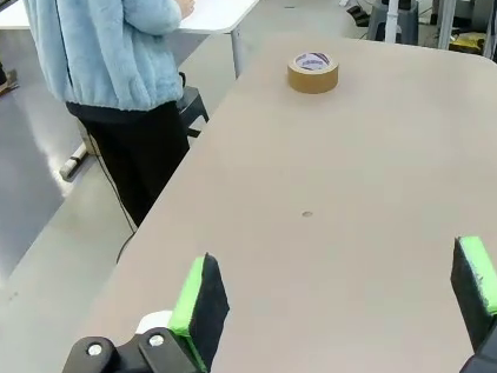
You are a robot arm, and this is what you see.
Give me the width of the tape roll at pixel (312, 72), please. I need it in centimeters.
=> 10.6
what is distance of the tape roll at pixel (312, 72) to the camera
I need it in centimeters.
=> 87.0
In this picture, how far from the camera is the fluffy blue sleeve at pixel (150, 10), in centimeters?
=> 78.2
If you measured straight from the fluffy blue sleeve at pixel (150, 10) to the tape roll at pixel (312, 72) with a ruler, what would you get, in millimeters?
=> 354
